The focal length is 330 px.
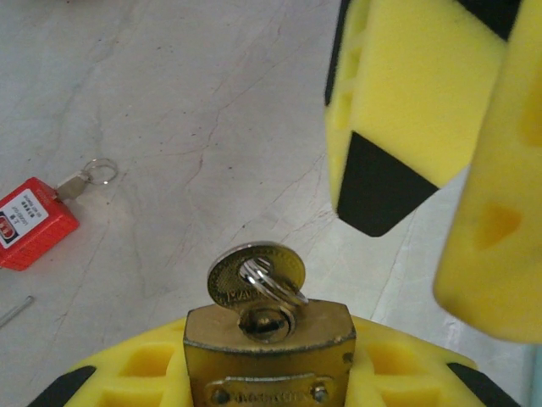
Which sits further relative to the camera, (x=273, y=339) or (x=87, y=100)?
(x=87, y=100)

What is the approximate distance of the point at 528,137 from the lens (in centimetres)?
3.4

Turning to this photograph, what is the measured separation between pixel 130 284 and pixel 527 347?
22.5 cm

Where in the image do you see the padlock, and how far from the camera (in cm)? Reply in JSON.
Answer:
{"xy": [270, 347], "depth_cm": 5.8}

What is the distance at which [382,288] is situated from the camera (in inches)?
7.64

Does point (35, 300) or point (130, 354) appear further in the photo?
point (35, 300)

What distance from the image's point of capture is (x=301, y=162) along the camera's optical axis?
230 millimetres

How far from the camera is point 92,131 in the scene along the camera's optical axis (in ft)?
0.817

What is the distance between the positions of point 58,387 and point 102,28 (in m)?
0.322

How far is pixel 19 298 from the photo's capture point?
0.202 meters

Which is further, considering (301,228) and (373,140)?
(301,228)

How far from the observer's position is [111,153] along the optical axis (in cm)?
24.0

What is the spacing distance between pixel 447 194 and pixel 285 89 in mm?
138

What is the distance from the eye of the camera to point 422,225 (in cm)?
20.8

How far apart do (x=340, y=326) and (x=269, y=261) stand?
0.063ft

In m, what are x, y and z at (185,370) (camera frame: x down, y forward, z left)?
(0.031, 0.062, 0.015)

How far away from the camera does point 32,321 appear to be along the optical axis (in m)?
0.196

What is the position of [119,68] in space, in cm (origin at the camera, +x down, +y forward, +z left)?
(-11.3, 27.4, 12.1)
